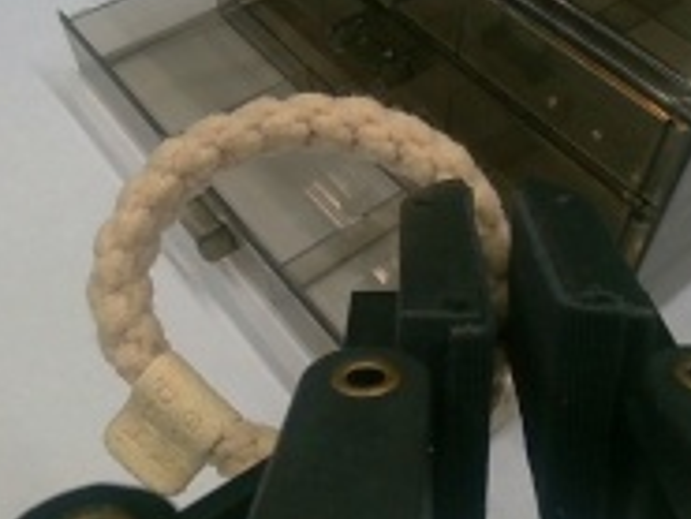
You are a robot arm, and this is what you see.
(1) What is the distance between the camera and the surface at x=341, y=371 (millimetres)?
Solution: 70 mm
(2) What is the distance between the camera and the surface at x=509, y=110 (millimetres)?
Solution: 235 mm
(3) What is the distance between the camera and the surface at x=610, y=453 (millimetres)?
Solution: 75 mm
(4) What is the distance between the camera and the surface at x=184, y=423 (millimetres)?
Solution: 94 mm
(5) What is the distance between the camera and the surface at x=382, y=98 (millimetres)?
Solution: 290 mm
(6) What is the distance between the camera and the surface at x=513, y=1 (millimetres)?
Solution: 212 mm
